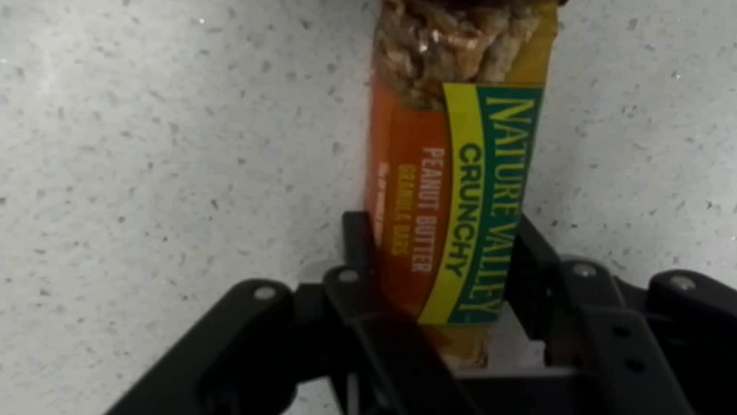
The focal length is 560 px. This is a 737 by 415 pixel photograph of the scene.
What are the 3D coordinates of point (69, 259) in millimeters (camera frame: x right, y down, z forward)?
(-88, 15, 160)

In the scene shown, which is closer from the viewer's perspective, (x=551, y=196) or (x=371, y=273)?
(x=371, y=273)

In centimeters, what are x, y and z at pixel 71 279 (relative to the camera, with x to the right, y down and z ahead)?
(-8.8, 2.1, 16.2)

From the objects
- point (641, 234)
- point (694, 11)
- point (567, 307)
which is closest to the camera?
point (567, 307)

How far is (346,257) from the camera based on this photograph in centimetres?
13.8

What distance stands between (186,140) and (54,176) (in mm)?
38

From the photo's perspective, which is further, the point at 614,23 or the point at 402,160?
the point at 614,23

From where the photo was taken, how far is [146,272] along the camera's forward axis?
166mm

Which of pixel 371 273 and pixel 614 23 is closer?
pixel 371 273

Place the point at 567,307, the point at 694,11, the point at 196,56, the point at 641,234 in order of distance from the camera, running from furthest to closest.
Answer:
the point at 641,234
the point at 694,11
the point at 196,56
the point at 567,307

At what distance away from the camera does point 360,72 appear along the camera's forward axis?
15.6cm

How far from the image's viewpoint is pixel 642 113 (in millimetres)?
176

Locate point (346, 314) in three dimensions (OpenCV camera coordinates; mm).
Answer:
(-4, 20, 109)

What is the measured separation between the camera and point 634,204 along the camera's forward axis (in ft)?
0.617

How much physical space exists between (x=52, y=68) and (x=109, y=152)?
0.026m

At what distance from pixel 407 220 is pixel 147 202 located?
0.247 ft

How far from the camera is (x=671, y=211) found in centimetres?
19.1

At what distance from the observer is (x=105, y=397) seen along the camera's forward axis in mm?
179

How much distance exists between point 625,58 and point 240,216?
0.401 feet

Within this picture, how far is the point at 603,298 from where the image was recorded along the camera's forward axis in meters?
0.116

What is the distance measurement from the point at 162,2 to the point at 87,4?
0.018m

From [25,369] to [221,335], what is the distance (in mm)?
107

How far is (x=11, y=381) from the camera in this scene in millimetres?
171
